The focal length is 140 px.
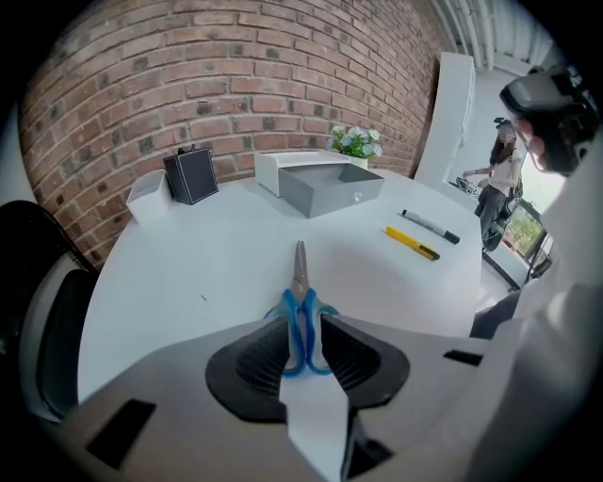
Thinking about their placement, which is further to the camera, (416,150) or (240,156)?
(416,150)

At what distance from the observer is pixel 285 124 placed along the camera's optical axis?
393 millimetres

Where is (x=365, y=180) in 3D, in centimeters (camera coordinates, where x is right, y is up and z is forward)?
(17.1, 17.6, 36.0)

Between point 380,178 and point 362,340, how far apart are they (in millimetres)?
380

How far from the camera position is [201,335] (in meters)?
0.10

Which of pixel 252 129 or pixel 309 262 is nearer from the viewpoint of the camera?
pixel 309 262

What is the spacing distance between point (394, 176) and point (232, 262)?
80.8cm

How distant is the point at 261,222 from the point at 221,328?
171 millimetres

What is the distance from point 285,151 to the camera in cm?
45.3

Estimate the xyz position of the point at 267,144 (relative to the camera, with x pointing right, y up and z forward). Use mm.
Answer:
(-121, 328, 407)

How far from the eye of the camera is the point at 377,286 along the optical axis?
0.15m

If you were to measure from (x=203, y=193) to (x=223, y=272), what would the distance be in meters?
0.26

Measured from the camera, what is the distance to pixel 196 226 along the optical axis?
8.72 inches

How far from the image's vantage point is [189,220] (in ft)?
0.77

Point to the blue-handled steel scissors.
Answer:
(300,310)

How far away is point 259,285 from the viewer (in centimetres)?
14.8

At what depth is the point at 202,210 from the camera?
0.27 m

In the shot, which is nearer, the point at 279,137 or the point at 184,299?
the point at 184,299
